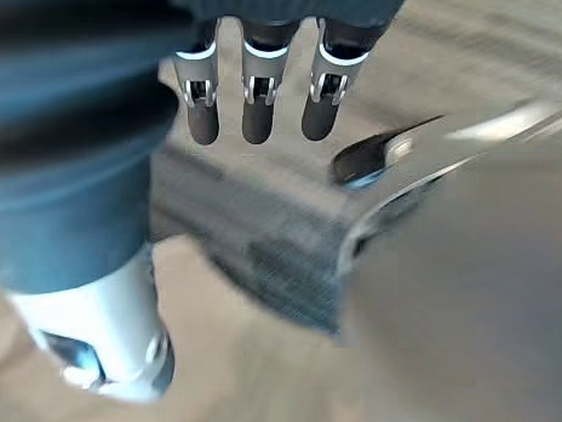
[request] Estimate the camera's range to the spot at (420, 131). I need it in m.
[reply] 0.239 meters
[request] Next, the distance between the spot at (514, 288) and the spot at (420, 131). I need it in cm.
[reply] 12.2 centimeters
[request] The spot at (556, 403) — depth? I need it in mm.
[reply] 118 millimeters
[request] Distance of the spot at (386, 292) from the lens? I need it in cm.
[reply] 16.9 centimeters
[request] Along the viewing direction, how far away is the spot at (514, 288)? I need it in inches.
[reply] 5.7 inches
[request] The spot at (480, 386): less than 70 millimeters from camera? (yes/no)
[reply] No
